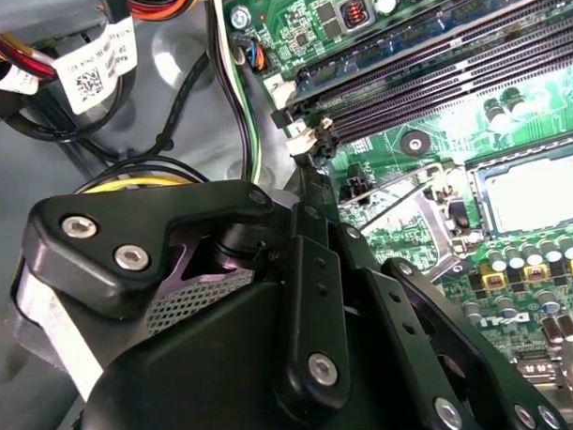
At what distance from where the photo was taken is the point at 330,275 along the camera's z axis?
0.091 m

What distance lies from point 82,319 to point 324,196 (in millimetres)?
89

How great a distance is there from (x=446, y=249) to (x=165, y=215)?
138 millimetres

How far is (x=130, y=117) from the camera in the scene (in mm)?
186

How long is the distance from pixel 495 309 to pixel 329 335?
17.0cm

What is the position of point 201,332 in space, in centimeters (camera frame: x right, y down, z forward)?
(-1.6, 2.1, 6.8)

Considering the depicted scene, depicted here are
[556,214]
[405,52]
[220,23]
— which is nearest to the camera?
[405,52]

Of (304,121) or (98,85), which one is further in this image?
(304,121)

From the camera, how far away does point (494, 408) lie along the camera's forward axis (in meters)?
0.081

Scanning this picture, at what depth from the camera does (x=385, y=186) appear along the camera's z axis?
6.30 inches

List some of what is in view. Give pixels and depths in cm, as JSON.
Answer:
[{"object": "motherboard", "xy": [405, 16], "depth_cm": 12.0}]

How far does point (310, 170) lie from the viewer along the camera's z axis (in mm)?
148

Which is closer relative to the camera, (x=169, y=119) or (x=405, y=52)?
(x=405, y=52)

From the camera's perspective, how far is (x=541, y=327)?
8.02 inches

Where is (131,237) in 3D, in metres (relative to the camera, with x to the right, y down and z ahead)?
(-0.032, 0.005, 0.077)

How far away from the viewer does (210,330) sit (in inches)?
2.72

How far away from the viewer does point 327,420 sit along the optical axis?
0.063 metres
